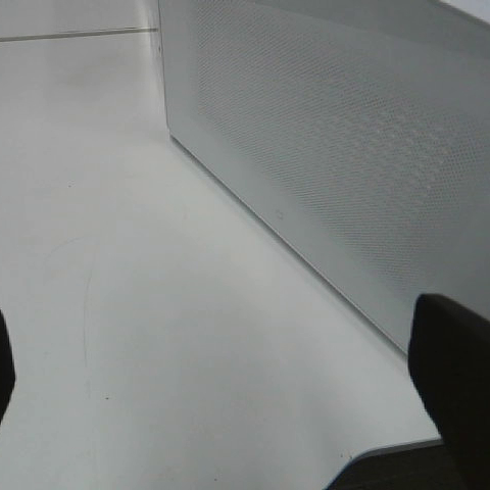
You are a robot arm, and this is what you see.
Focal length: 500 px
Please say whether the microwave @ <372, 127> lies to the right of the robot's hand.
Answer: yep
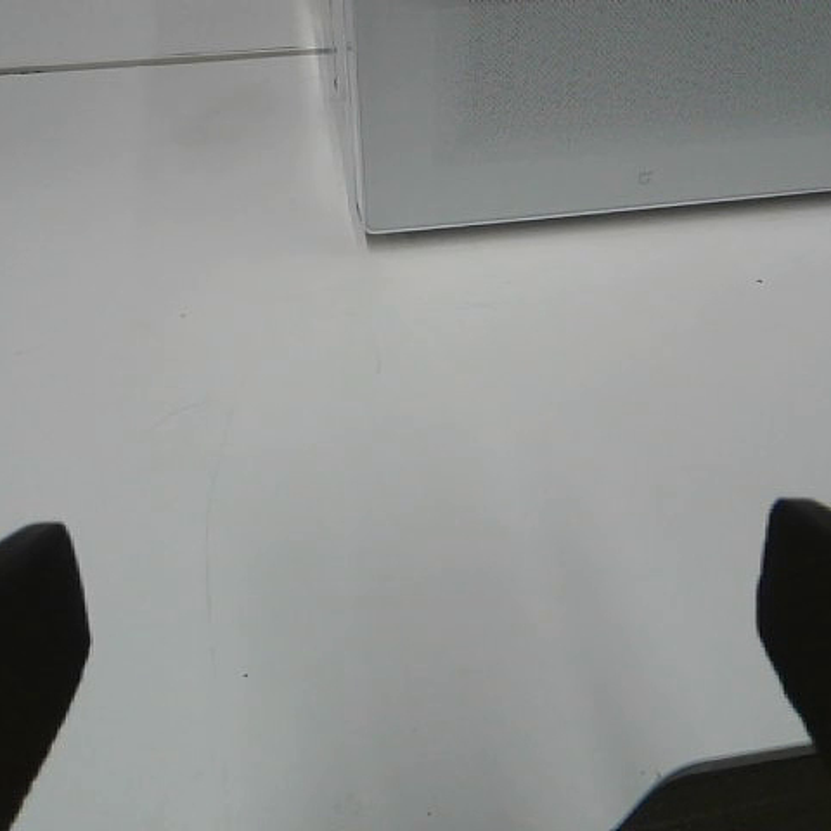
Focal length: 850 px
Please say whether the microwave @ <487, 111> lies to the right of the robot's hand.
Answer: yep
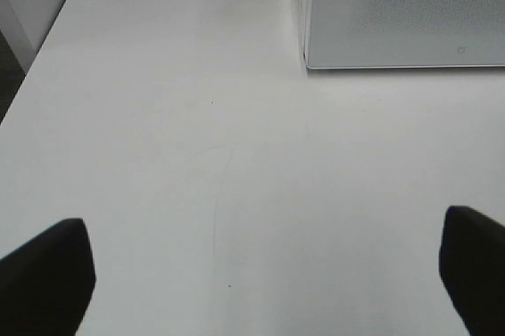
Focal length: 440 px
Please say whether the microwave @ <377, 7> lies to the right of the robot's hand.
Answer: yep
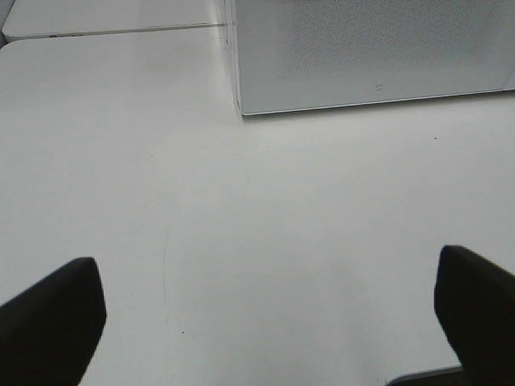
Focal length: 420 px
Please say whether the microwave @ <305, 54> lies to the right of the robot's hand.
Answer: yep
